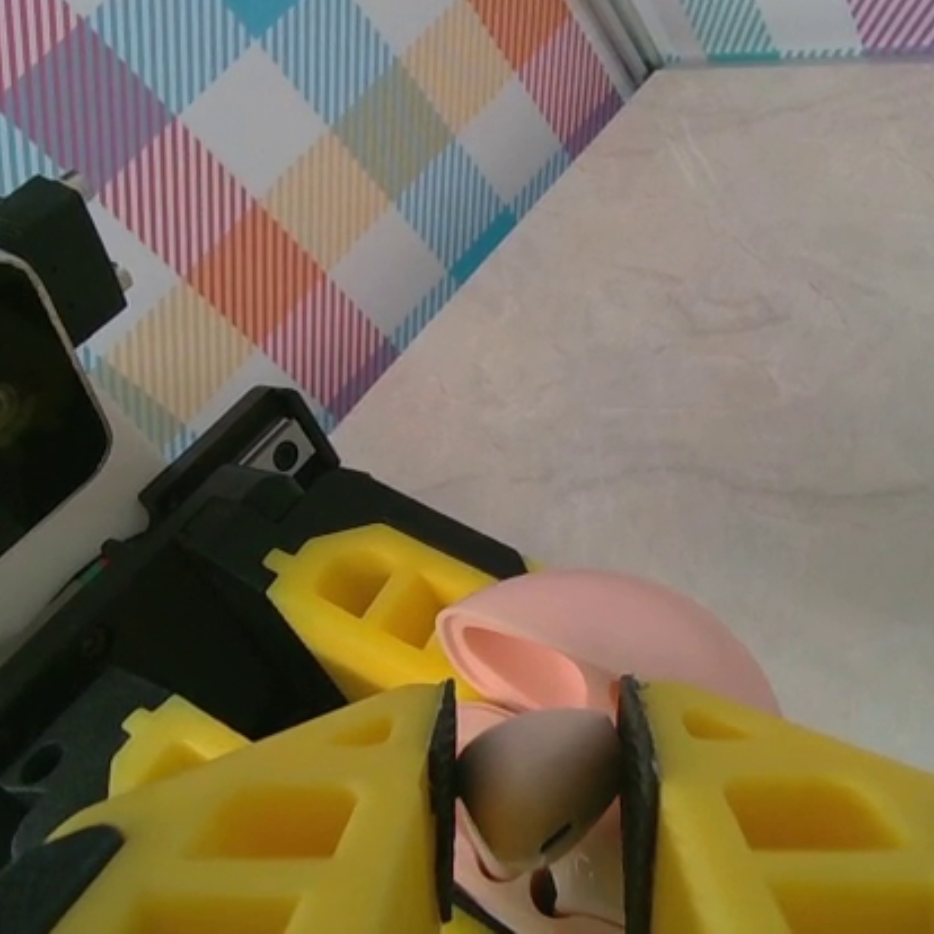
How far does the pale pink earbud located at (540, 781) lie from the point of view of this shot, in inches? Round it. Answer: The pale pink earbud located at (540, 781) sits about 3 inches away.
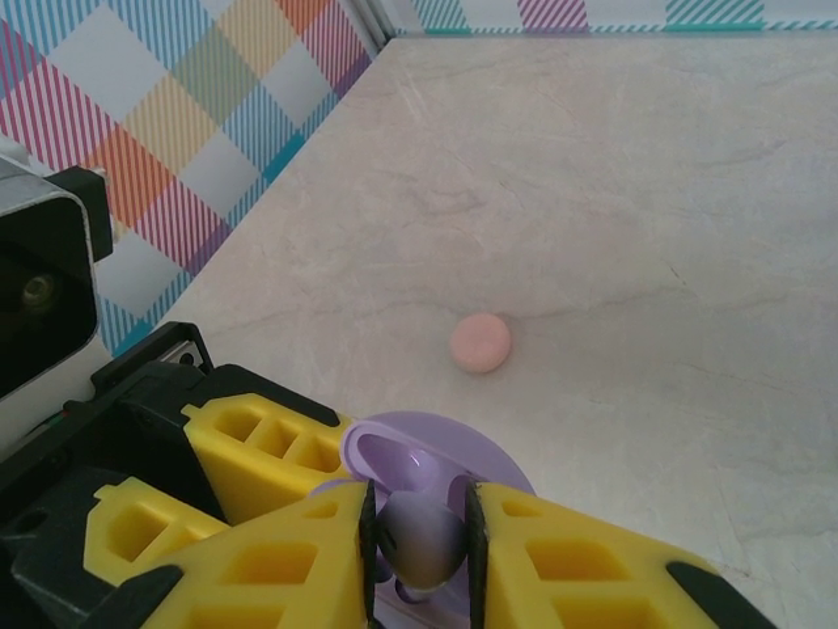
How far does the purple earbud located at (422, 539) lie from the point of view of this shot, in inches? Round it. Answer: The purple earbud located at (422, 539) sits about 3 inches away.
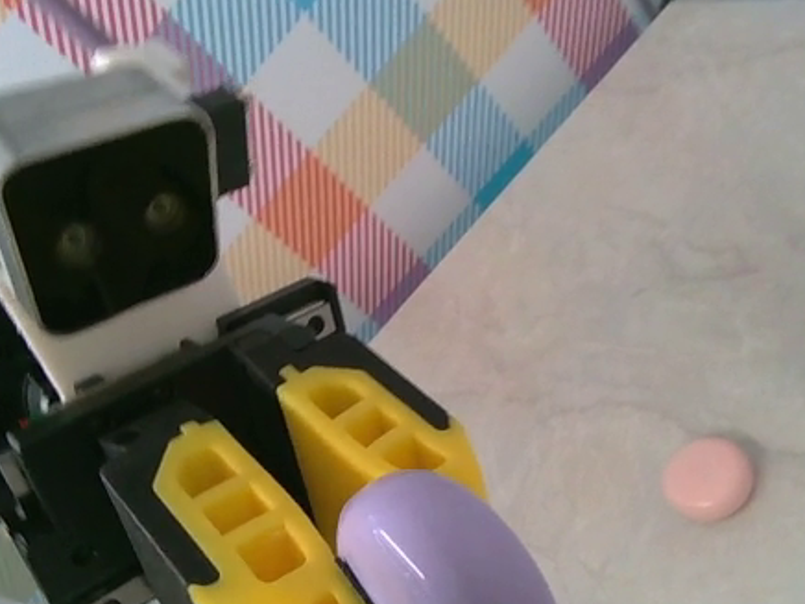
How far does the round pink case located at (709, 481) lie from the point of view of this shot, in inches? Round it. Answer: The round pink case located at (709, 481) sits about 16 inches away.
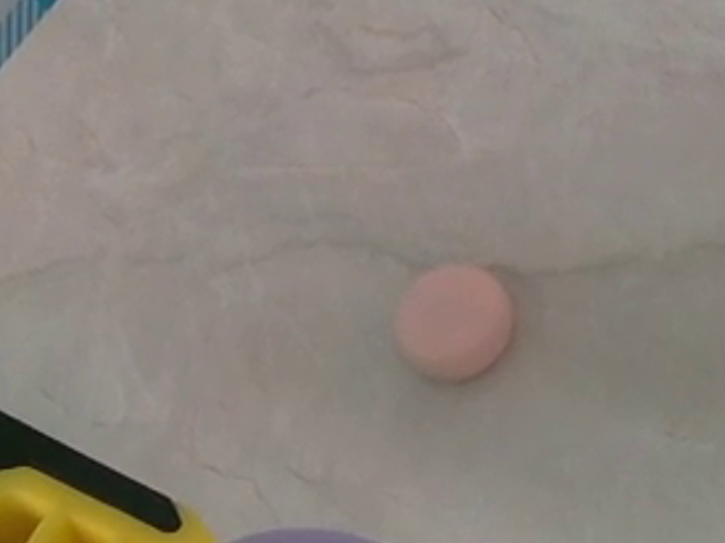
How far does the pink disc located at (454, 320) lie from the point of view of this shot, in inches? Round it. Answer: The pink disc located at (454, 320) sits about 16 inches away.
